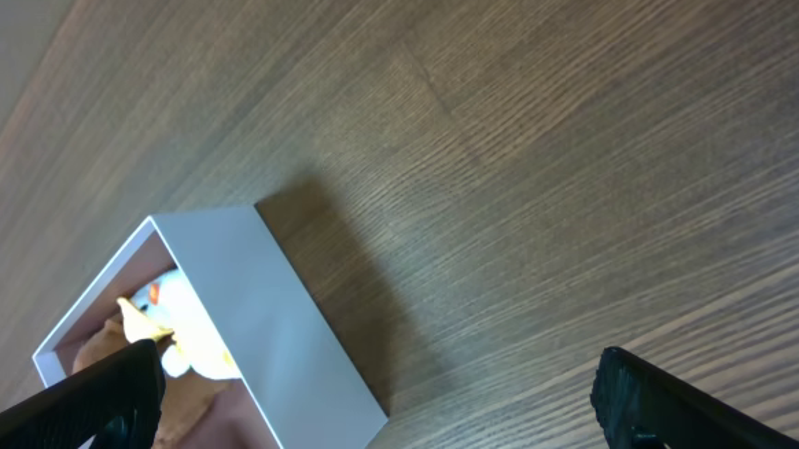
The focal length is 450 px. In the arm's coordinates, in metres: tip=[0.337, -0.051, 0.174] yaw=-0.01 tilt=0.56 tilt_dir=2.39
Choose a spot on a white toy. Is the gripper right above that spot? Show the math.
White toy: at (162, 311)
Spot straight below the gripper: (518, 242)
Gap right in the picture ≈ -0.230 m
Gap up in the picture ≈ -0.056 m
Picture right, in the arm's axes = (cos(yaw), sin(yaw)) = (cos(-0.01), sin(-0.01)) = (1.000, -0.010)
Picture up, in the arm's axes = (-sin(yaw), cos(yaw)) = (0.010, 1.000)
Move = gap right * picture right + gap up * picture up = -0.230 * (1.000, -0.010) + (-0.056) * (0.010, 1.000) = (-0.231, -0.054) m
New position = tip + move = (0.337, -0.051) + (-0.231, -0.054) = (0.106, -0.105) m
Length of the move = sqrt((-0.231)^2 + (-0.054)^2) = 0.237 m
Lined up (within 0.02 m)? 0.237 >= 0.02, so no
